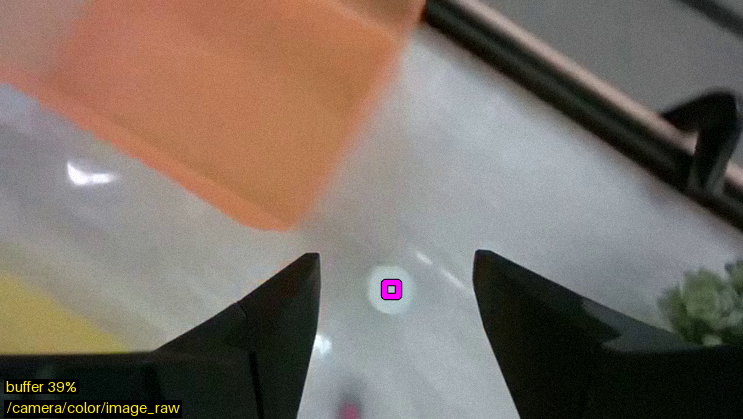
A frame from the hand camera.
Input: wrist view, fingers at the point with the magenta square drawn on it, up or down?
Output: Move down in the image.
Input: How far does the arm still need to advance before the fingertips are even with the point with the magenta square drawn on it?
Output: Around 13.7cm forward.
